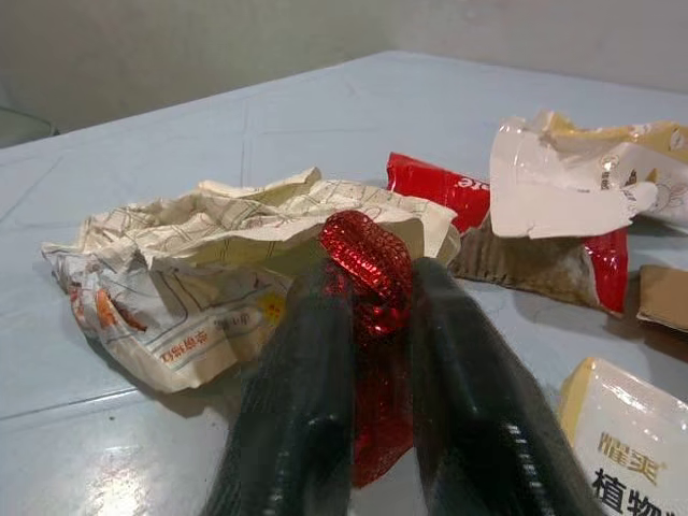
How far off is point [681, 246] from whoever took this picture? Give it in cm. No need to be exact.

23 cm

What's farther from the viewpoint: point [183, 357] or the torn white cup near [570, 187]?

The torn white cup near [570, 187]

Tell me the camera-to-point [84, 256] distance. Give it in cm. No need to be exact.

16 cm

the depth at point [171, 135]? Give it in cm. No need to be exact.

33 cm

